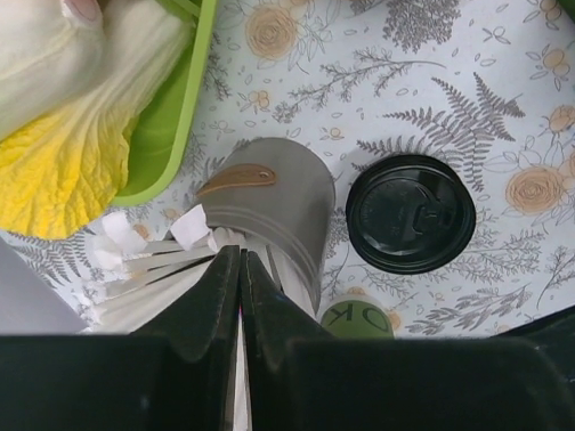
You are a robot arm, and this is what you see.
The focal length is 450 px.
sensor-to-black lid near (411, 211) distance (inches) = 13.5
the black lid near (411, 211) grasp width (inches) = 3.6
